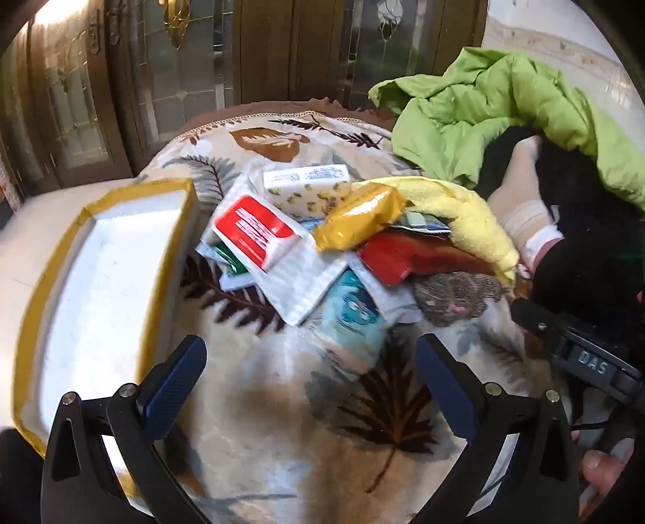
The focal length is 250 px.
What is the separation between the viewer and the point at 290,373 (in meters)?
0.162

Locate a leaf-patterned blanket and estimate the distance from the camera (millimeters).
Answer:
(281,403), 152 millimeters

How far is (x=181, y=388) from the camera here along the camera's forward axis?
7.9 centimetres

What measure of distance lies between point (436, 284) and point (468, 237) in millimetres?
69

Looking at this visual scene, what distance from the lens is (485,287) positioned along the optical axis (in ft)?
0.607

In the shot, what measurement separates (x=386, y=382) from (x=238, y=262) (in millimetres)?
159

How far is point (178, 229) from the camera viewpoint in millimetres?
196

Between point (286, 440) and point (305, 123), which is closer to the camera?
point (286, 440)

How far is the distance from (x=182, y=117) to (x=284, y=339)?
1.174 m

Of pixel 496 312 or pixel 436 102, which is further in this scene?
pixel 436 102

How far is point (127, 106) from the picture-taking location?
0.778 metres

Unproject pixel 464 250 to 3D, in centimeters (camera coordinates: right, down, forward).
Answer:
(16.0, -1.5, 22.3)

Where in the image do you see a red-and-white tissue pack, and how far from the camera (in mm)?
[255,232], 190 mm

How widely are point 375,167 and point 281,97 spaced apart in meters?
0.748

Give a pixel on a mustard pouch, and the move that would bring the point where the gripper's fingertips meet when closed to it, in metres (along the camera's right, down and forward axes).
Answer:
(358, 220), offset (0.037, -0.068, 0.051)

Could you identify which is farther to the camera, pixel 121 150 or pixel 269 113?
pixel 121 150

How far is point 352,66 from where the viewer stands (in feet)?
2.426

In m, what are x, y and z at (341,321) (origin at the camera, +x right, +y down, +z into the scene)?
(0.022, 0.040, 0.173)

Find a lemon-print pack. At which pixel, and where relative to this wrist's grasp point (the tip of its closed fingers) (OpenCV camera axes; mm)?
(306, 190), offset (-3, -96, 68)

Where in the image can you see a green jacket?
(504,113)

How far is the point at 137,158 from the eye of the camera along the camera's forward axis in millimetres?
1014

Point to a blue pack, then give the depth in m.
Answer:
(352, 315), 0.178 m

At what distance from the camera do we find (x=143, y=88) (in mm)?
735
